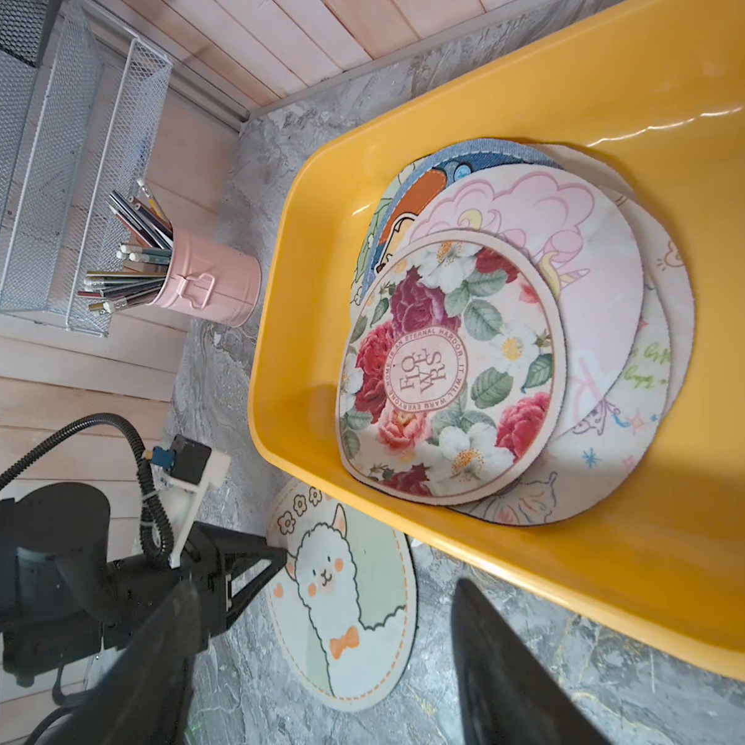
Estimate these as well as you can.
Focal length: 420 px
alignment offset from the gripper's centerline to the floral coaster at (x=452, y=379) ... right 7.9 centimeters and down 4.1 centimeters
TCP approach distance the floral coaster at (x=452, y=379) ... 18.2 centimeters
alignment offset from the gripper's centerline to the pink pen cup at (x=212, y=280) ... left 14.0 centimeters and down 4.3 centimeters
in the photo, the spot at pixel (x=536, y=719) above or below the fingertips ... below
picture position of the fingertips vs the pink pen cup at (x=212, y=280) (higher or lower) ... lower
